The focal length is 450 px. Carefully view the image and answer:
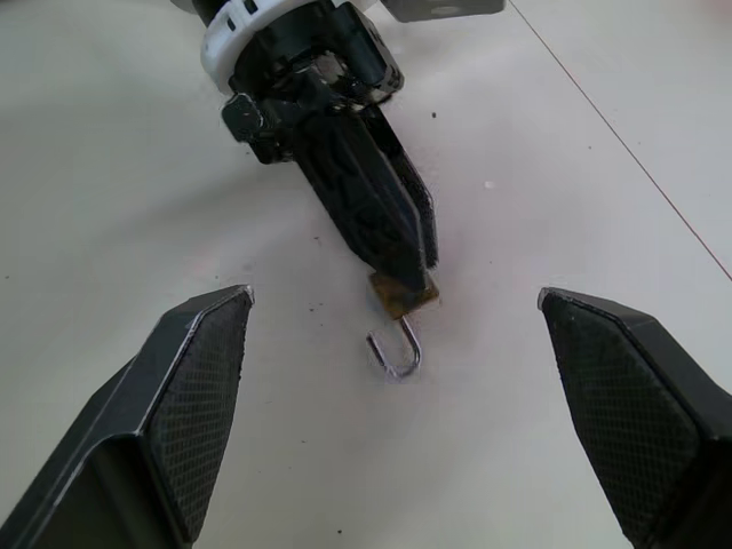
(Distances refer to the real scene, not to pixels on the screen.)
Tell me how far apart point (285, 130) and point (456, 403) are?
11.5 cm

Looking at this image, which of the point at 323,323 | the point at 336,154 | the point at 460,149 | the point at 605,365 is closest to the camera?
the point at 605,365

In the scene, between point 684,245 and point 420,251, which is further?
point 684,245

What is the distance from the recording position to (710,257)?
22.8 centimetres

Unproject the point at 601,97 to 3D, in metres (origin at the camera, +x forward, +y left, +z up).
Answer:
(0.255, -0.131, 0.096)

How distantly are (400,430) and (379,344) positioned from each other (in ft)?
0.109

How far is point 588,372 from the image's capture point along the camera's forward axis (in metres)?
0.084

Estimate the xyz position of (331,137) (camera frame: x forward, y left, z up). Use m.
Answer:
(0.149, 0.009, 0.044)

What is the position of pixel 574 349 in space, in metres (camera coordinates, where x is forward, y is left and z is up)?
(0.090, -0.041, -0.014)

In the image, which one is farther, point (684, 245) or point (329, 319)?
point (684, 245)

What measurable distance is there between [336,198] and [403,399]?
79 millimetres

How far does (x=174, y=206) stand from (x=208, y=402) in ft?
0.439

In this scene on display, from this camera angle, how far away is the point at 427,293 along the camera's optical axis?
17.9 cm

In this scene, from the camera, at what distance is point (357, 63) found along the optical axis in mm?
148

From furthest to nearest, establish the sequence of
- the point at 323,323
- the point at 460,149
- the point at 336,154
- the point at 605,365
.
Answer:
the point at 460,149
the point at 323,323
the point at 336,154
the point at 605,365

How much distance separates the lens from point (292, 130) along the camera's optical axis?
0.492ft

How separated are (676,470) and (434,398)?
118mm

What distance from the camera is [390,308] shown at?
18.3 cm

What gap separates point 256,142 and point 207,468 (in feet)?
0.363

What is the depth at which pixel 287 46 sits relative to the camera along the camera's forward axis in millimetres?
145

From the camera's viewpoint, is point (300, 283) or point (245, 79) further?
point (300, 283)

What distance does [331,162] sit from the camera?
0.152 metres

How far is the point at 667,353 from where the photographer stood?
0.226ft
